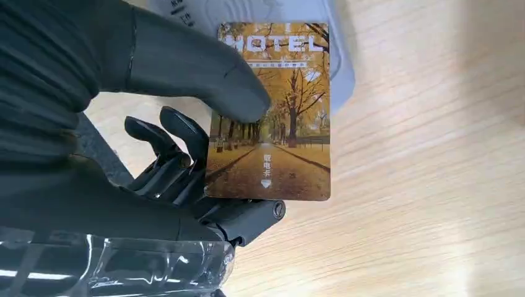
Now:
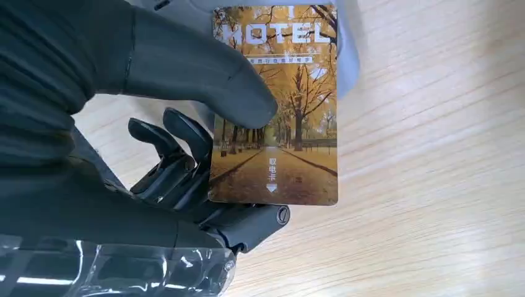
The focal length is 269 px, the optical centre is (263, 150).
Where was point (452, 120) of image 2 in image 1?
[433, 127]
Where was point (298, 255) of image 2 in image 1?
[295, 248]
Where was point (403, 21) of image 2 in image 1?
[393, 41]
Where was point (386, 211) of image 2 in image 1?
[375, 208]
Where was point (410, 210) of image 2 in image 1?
[396, 207]
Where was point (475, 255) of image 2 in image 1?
[452, 247]
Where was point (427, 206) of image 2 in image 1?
[411, 203]
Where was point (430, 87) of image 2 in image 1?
[415, 98]
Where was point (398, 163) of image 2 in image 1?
[386, 164]
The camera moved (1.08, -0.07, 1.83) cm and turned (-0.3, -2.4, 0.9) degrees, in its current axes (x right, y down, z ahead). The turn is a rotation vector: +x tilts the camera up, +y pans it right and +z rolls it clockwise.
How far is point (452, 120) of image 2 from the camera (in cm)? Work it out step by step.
In image 1: (433, 127)
Lens distortion: small
With the camera's turn undone = (433, 127) rotated by (0.3, 2.4, -0.9) degrees = (449, 122)
Parallax in x = 449 - 452 = -3 px, too small to triangulate
Depth by eye ≈ 16.0 cm
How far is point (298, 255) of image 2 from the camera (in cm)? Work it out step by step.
In image 1: (295, 248)
Lens distortion: small
With the camera's turn undone = (295, 248) rotated by (0.3, 2.4, -0.9) degrees = (308, 246)
Parallax in x = 308 - 298 = 10 px
Pixels from centre = 308 - 263 = 45 px
Depth = (focal length × move right - pixels from centre × move ahead) / parallax = (269 × 1.08 - 45 × 1.83) / 10 = (290.52 - 82.35) / 10 = 208.17 / 10 = 20.8 cm
